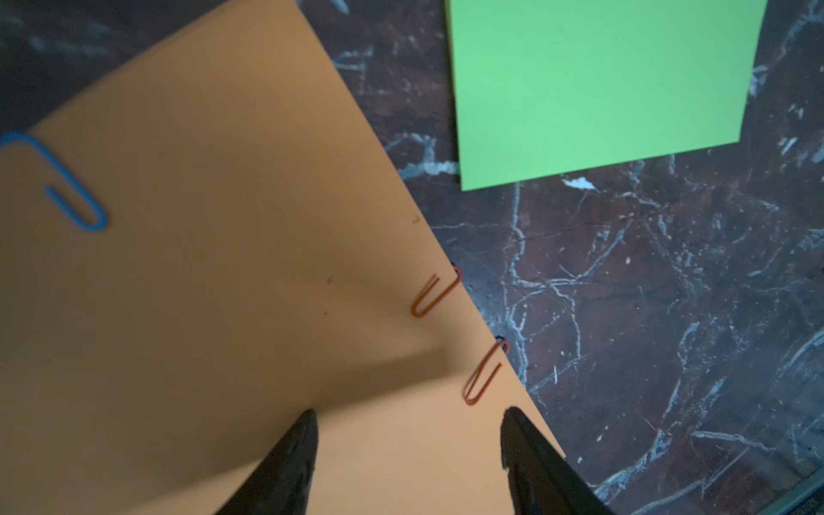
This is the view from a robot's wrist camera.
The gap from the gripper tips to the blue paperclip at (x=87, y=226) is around 3.8 in.
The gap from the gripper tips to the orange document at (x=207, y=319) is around 2.7 in.
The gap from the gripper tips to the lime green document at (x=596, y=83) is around 5.0 in.
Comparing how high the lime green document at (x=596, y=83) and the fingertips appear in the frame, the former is higher.
